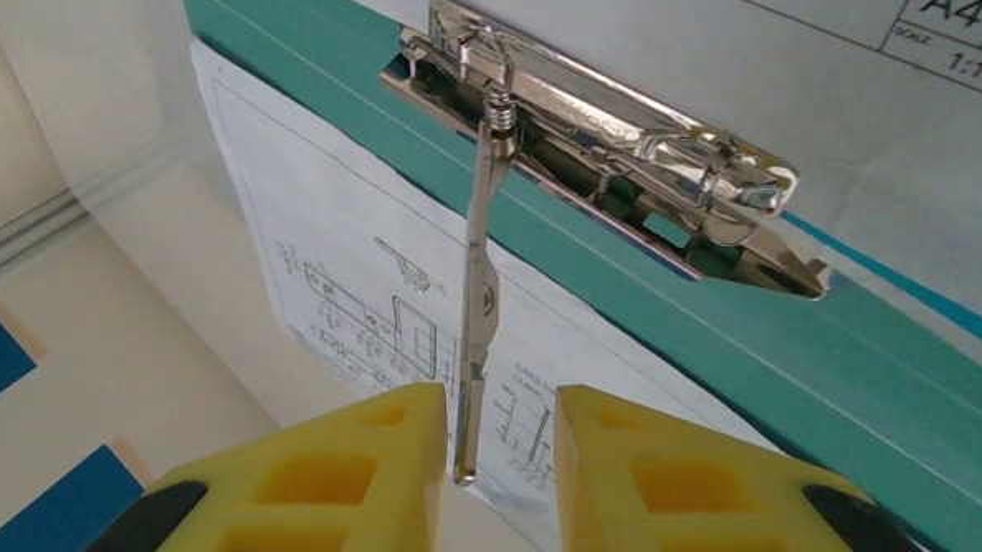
can u tell if the drawing sheet at pixel x=357, y=248 is left or right of gripper
left
